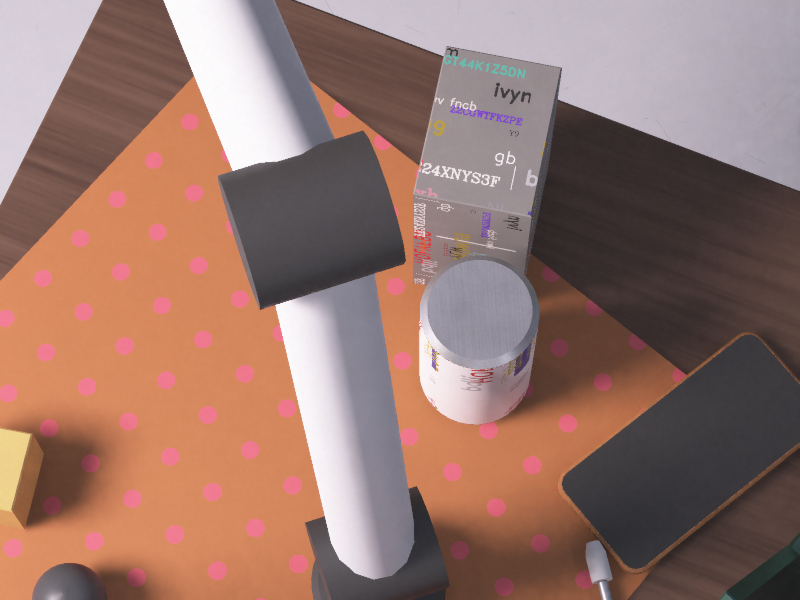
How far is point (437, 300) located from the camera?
1.332 m

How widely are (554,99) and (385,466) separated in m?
0.267

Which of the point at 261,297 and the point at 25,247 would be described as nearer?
the point at 261,297

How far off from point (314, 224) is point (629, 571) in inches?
19.37

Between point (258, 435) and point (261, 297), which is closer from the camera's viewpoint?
point (261, 297)

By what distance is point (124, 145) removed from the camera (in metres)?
1.496

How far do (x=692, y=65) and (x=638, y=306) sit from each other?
899 mm

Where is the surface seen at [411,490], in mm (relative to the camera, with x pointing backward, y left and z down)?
(-1306, -6, 103)

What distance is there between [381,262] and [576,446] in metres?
0.461

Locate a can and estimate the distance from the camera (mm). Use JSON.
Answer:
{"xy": [477, 339], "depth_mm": 1325}

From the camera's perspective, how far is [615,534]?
4.613ft

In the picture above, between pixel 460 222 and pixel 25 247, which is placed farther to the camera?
pixel 25 247

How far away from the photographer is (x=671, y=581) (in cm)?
140.7

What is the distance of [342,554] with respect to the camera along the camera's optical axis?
1269 millimetres

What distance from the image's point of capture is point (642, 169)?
148.8 centimetres

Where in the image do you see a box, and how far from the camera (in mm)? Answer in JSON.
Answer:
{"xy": [483, 161], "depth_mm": 1327}

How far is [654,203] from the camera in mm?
1481

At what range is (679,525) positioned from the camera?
140.8 cm

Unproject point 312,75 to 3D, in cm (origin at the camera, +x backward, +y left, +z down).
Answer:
(-151.0, 5.5, -14.0)
